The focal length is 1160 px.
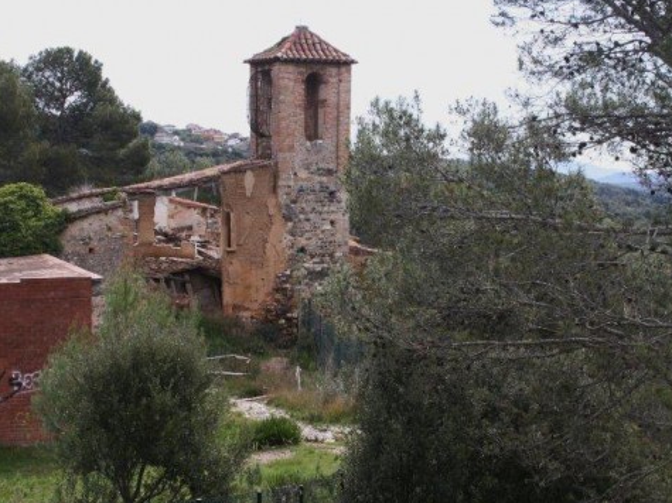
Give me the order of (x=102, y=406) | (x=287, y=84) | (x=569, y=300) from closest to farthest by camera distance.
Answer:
(x=569, y=300), (x=102, y=406), (x=287, y=84)

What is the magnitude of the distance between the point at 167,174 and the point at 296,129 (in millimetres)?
19396

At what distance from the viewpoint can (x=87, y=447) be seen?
1134 cm

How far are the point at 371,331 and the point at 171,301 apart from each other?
16.1 metres

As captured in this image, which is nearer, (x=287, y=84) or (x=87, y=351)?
(x=87, y=351)

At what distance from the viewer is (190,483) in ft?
38.4

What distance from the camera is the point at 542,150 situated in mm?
9200

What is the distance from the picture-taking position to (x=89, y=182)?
133 feet

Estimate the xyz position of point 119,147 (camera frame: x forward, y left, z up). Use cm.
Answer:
(4284, 801, 385)

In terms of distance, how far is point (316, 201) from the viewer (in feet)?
84.3

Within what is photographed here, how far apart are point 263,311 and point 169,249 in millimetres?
2899

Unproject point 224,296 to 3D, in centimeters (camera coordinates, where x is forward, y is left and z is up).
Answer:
(2596, 251, -100)

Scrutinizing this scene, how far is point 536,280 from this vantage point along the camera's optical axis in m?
9.13

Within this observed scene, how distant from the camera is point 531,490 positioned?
31.7 ft

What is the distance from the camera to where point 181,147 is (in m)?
67.3

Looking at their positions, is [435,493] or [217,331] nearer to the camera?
[435,493]

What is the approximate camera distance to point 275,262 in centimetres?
2578

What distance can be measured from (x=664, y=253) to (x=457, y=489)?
260 centimetres

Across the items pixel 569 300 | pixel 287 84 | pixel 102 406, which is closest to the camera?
pixel 569 300

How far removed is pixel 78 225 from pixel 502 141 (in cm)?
1783

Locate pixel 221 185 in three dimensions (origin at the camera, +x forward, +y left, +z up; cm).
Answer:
(2529, 250, 144)

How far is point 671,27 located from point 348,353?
1319 cm

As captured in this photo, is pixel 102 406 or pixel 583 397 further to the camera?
pixel 102 406
